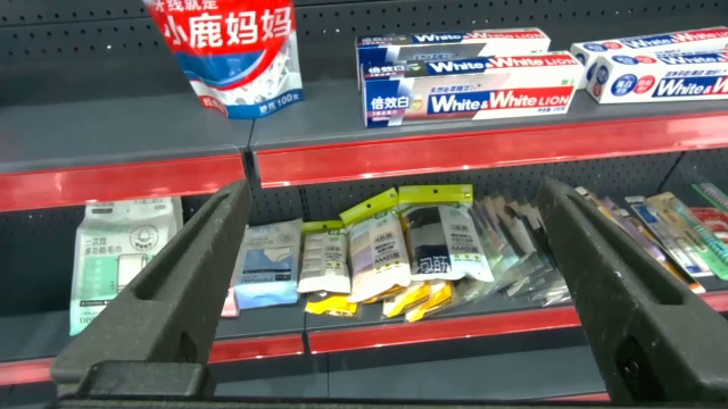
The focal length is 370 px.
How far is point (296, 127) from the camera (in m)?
0.413
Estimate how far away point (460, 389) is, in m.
1.008
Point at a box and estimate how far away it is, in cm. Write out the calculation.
Position in the image: (519, 85)
Opposite edges: (363, 96), (575, 81)
Apparent span = sqrt((575 - 363)^2 + (96 - 81)^2) = 213 px
True span: about 22.0 cm
Depth = focal length * true span / apparent span = 370 * 22.0 / 213 = 38.2 cm
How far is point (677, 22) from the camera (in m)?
0.587
